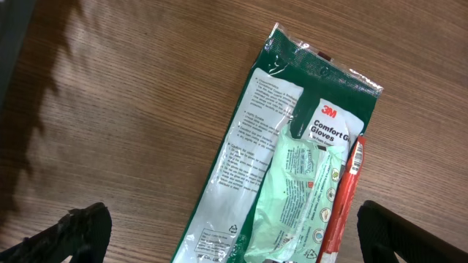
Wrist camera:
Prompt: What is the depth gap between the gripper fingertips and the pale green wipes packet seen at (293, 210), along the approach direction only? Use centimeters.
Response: 7.8 centimeters

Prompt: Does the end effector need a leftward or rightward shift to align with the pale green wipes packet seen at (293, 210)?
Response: right

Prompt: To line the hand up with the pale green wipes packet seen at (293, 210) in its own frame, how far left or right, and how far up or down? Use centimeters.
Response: right by 4.9 centimeters / down by 7.4 centimeters

